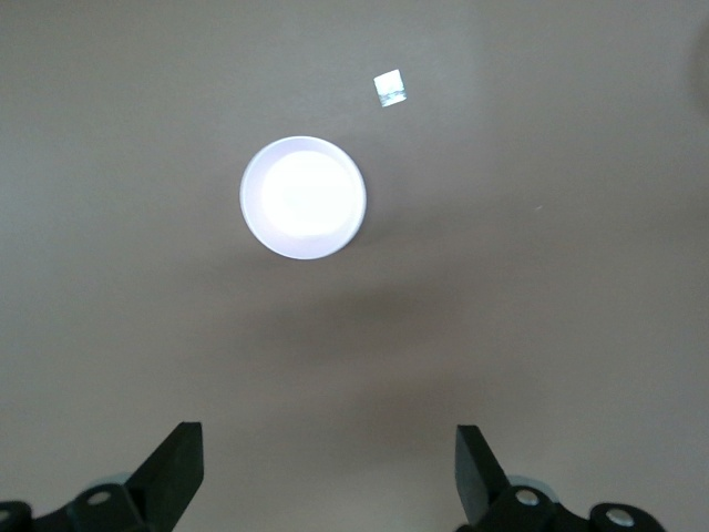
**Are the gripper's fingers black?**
Yes, both gripper fingers are black.

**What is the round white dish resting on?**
It is resting on a plain greyish-brown surface.

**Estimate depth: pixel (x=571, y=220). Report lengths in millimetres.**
471 mm.

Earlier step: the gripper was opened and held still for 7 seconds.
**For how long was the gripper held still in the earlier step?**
It was held still for 7 seconds.

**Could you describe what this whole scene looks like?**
A round white dish and a small pale, roughly square piece lie on a plain greyish-brown surface. Two black gripper fingers reach in from the bottom corners, and soft shadows fall across the surface.

